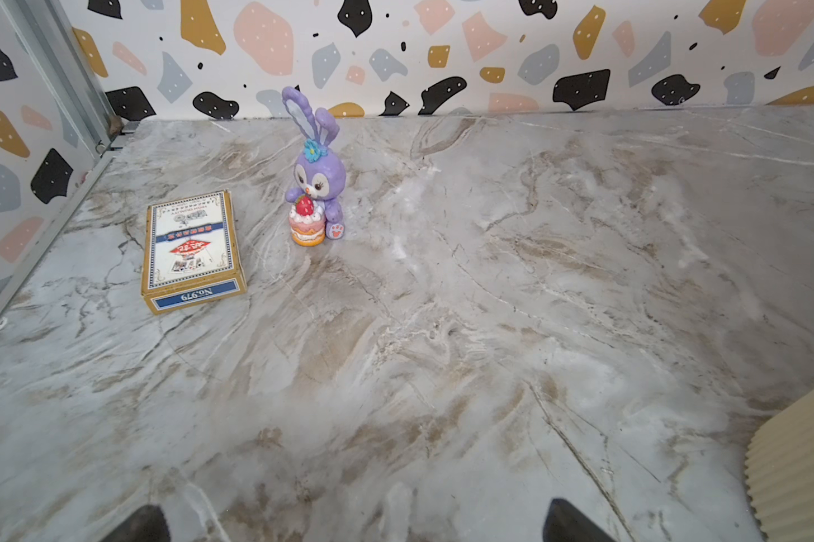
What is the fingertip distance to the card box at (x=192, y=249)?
20.7 cm.

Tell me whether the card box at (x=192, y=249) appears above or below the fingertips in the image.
Above.

